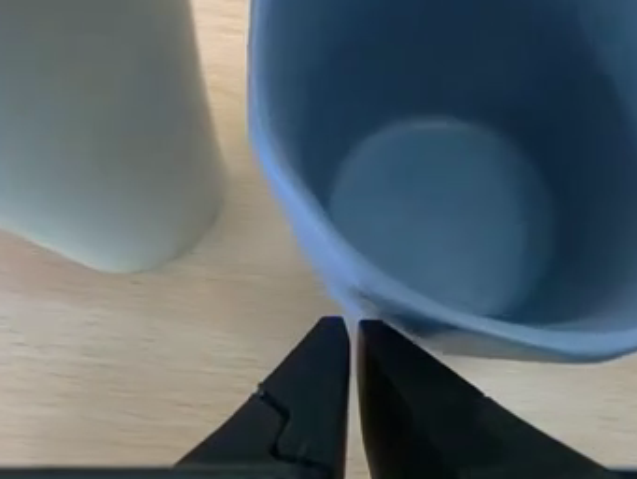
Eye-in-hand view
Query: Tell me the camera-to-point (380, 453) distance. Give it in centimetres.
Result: 8.6
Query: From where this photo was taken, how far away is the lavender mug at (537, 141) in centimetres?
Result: 17.3
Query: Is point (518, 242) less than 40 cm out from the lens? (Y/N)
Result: Y
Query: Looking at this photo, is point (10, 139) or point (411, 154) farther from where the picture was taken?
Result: point (411, 154)
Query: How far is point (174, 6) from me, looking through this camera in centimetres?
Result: 9.4
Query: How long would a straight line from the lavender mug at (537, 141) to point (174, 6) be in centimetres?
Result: 11.6
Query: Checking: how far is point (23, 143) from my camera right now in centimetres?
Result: 8.2
